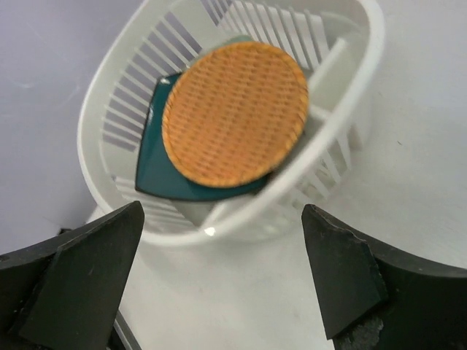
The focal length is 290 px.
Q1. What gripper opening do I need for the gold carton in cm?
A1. no gold carton in view

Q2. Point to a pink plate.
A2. no pink plate in this image

